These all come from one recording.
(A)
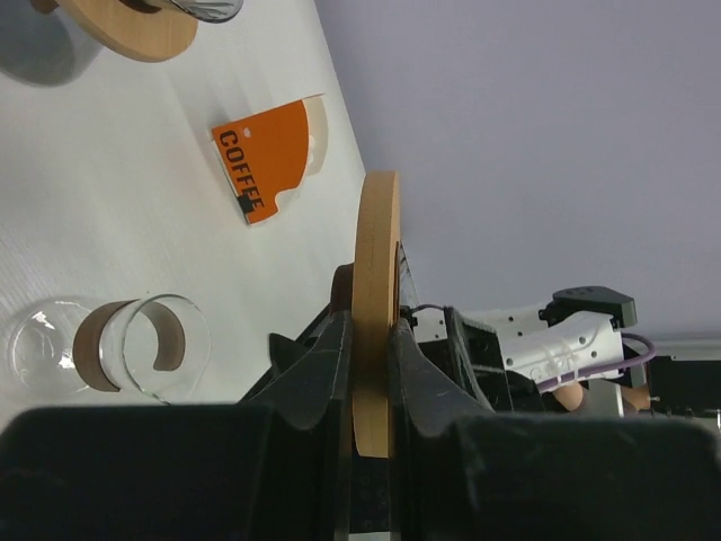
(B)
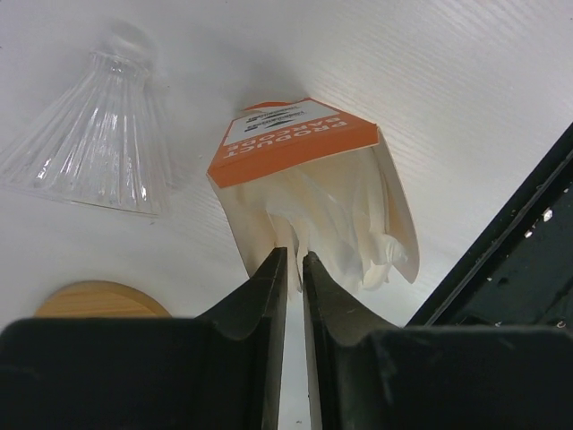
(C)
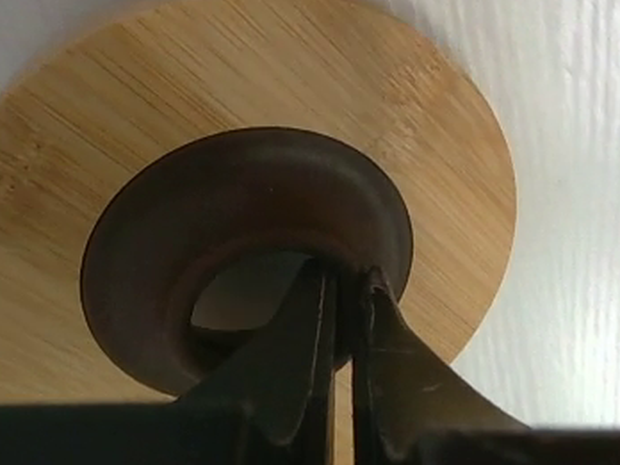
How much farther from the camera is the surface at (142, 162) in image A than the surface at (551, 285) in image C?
26.8 centimetres.
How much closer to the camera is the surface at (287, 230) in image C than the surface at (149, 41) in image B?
7.4 centimetres.
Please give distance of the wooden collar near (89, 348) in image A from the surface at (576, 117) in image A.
80.2 centimetres.
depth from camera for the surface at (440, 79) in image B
21.7 centimetres.
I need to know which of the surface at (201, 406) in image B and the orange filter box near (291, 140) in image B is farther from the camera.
The orange filter box near (291, 140) in image B.
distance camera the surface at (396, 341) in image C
10.0 centimetres.
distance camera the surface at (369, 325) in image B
7.5 centimetres.
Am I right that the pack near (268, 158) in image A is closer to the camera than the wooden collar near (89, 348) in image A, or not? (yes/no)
No.
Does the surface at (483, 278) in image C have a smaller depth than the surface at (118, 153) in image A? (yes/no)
Yes.
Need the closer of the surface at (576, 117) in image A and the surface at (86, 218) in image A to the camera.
The surface at (86, 218) in image A.
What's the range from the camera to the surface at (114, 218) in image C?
12.9 centimetres.
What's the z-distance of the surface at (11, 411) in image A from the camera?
32.8 centimetres.
